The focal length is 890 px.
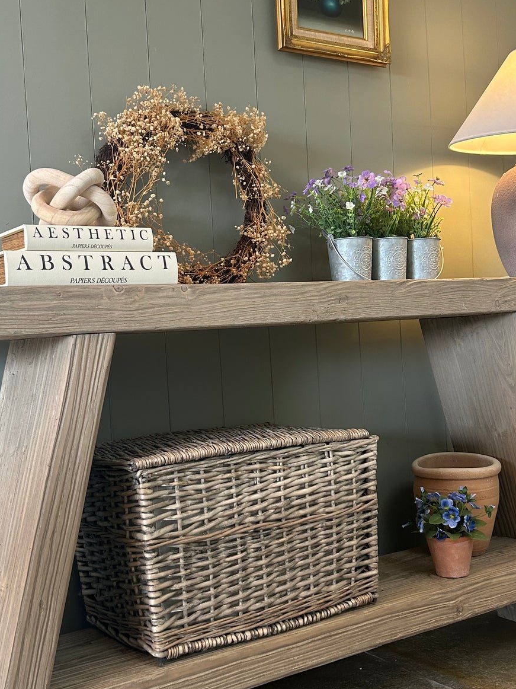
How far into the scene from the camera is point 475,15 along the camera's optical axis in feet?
7.51

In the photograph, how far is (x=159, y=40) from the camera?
1.75 meters

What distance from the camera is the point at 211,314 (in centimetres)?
131

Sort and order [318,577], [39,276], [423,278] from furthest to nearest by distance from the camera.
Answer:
[423,278], [318,577], [39,276]

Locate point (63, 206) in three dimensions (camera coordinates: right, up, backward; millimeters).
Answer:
(-303, 215, -1388)

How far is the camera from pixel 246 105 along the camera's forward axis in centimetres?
187

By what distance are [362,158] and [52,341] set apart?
1049 mm

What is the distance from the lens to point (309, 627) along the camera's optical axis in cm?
147

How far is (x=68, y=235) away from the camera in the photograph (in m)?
1.28

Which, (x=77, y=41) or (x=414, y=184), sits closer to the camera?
(x=77, y=41)

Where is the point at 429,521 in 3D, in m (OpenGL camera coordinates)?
(0.32, -0.33, -1.69)

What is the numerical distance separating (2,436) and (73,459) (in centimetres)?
26

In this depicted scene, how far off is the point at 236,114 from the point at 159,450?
2.42 feet

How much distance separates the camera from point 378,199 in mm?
1772

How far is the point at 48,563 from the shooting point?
3.94 feet

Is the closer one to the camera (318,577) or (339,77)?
(318,577)

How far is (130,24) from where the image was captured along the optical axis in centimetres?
171

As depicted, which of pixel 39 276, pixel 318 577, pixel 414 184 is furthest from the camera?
pixel 414 184

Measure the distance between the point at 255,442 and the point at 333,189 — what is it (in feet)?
2.20

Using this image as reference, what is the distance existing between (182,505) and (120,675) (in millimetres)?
260

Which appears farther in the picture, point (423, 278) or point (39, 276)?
point (423, 278)

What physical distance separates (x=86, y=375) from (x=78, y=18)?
78 centimetres

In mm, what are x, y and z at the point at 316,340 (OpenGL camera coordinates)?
(129, 8, -1989)
